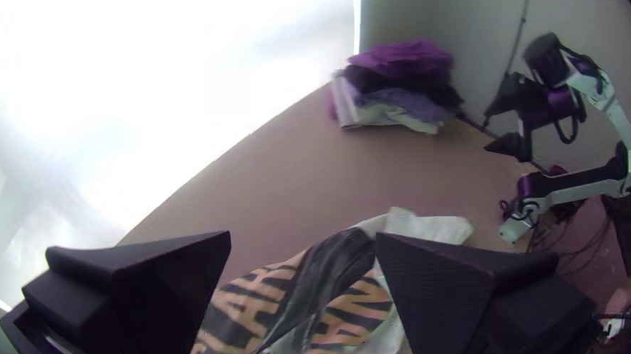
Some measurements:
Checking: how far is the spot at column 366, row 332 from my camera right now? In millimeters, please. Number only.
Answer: 309
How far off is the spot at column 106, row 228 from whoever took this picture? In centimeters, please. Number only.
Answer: 51.7
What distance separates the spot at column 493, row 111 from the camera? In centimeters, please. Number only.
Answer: 37.8
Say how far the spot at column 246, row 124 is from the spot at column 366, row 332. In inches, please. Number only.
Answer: 27.6
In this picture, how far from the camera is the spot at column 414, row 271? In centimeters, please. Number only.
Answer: 7.7
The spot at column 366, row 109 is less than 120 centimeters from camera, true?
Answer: Yes
